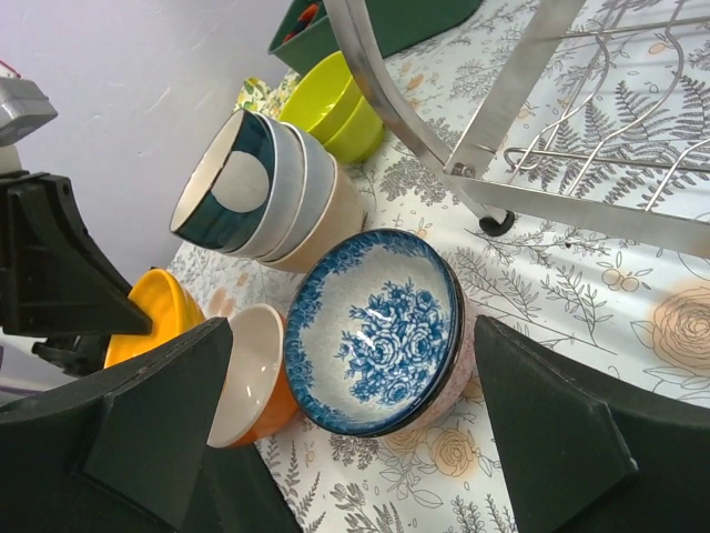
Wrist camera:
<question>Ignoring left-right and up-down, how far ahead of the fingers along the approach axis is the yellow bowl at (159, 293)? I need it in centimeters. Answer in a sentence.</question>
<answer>Projected onto the approach axis, the distance from the fingertips to the yellow bowl at (159, 293) comes to 9.8 cm.</answer>
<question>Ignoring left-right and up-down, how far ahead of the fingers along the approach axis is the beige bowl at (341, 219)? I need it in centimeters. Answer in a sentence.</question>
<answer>Projected onto the approach axis, the distance from the fingertips to the beige bowl at (341, 219) comes to 18.5 cm.</answer>
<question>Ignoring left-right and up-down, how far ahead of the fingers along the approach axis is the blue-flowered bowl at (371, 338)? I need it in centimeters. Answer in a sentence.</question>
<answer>Projected onto the approach axis, the distance from the fingertips to the blue-flowered bowl at (371, 338) comes to 7.3 cm.</answer>
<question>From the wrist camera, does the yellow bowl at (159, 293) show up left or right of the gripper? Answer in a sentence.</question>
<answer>To center on the yellow bowl at (159, 293), the arm must translate left.</answer>
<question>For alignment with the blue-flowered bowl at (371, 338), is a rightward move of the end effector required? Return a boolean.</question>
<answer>true</answer>
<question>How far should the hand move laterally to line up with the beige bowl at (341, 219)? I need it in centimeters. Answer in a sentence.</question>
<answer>The side offset from the fingertips to the beige bowl at (341, 219) works out to 1.1 cm left.</answer>
